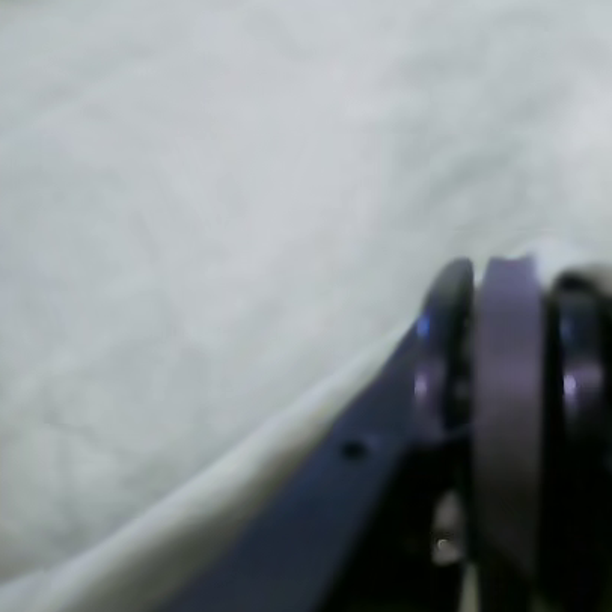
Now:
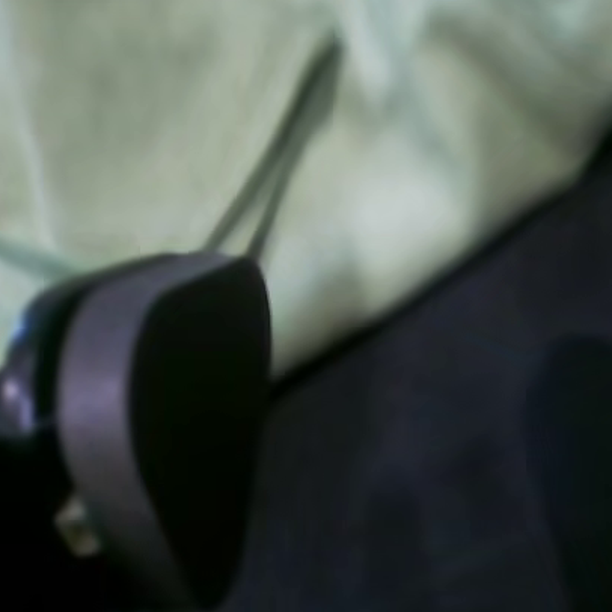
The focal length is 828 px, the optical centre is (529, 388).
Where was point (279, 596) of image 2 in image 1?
out of view
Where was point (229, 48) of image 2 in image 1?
out of view
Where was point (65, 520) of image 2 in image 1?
on the gripper
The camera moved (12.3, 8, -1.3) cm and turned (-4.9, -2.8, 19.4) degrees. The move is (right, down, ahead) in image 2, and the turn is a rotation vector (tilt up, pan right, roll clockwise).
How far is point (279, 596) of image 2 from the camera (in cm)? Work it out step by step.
Match in image 1: out of view, so can't triangulate
Depth by eye ≈ 20.1 cm
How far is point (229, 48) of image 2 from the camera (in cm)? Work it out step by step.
Match in image 1: out of view, so can't triangulate
Depth by eye ≈ 19.8 cm
